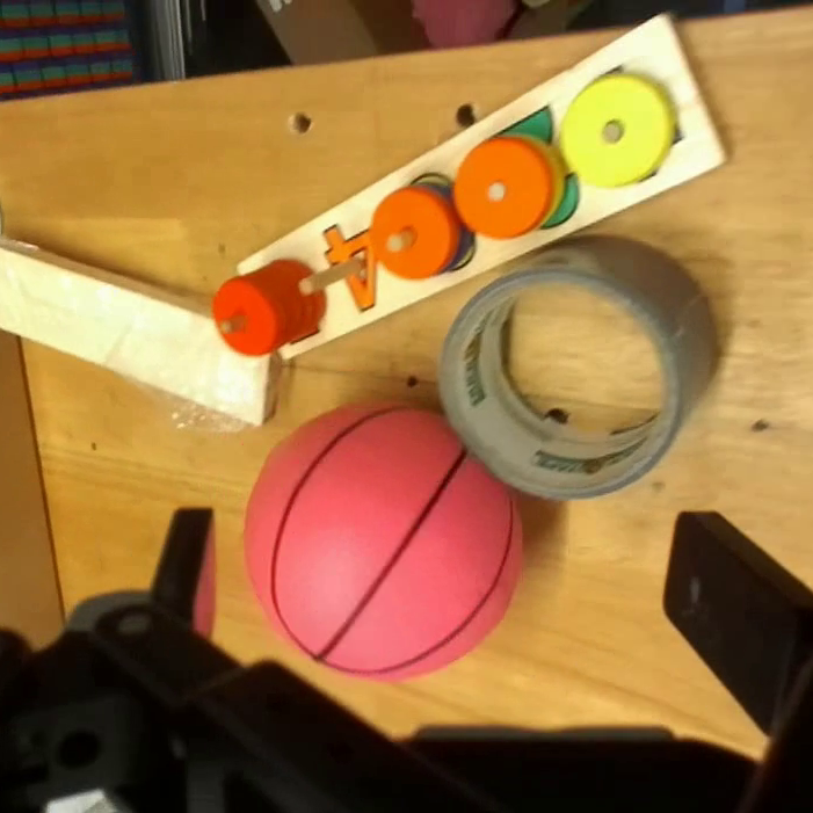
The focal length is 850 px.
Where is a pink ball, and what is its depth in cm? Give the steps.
Pixel: (380, 517)
Edges: (284, 441), (472, 646)
Span in the image = sqrt((472 - 284)^2 + (646 - 441)^2) = 278 px
Actual span ≈ 11.5 cm
Depth = focal length * actual span / span in the image = 850 * 11.5 / 278 = 35.2 cm
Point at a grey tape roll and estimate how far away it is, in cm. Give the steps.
Pixel: (561, 462)
Edges: (483, 461), (679, 265)
Span in the image = sqrt((679 - 483)^2 + (461 - 265)^2) = 277 px
Actual span ≈ 10.2 cm
Depth = focal length * actual span / span in the image = 850 * 10.2 / 277 = 31.3 cm
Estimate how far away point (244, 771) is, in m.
0.088
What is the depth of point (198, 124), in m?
0.419
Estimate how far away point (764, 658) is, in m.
0.130
